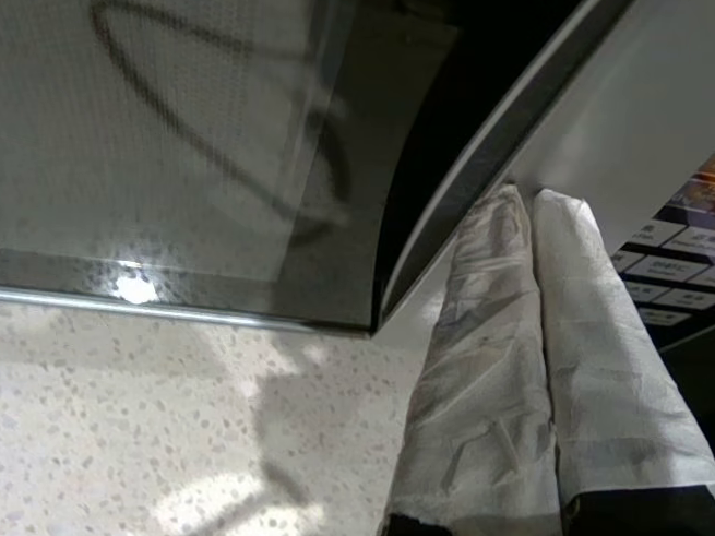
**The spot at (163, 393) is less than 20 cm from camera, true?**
No.

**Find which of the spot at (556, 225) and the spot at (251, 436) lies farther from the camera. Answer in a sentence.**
Comparing how far the spot at (556, 225) and the spot at (251, 436) are from the camera, the farther is the spot at (251, 436).

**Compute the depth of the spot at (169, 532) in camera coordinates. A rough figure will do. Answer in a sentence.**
Seen from the camera, the spot at (169, 532) lies at a depth of 27 cm.

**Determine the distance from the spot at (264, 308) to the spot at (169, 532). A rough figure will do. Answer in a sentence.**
The 3D distance between the spot at (264, 308) and the spot at (169, 532) comes to 9 cm.

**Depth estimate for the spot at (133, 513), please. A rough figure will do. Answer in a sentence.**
The spot at (133, 513) is at a depth of 27 cm.

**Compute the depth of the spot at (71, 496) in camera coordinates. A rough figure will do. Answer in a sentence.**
The distance from the camera to the spot at (71, 496) comes out to 27 cm.

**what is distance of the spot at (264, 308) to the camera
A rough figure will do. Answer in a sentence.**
The distance between the lens and the spot at (264, 308) is 30 cm.

